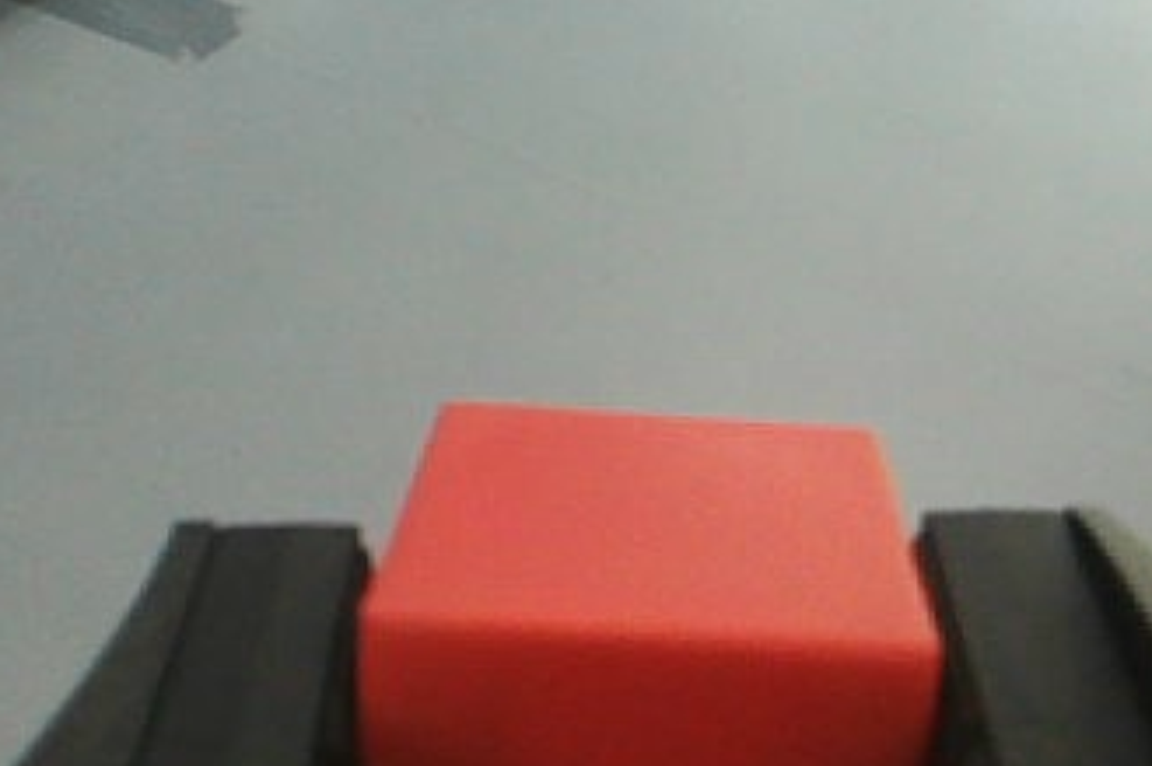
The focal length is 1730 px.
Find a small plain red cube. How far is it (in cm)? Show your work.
Position in the image: (653, 641)
Opposite edges: (363, 731), (931, 741)
Span in the image = sqrt((931 - 363)^2 + (741 - 731)^2) = 568 px
Physical span ≈ 3.3 cm
Depth = focal length * physical span / span in the image = 1730 * 3.3 / 568 = 10.1 cm
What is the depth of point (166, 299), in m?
1.666
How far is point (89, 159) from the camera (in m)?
1.849
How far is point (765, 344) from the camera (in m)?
1.619
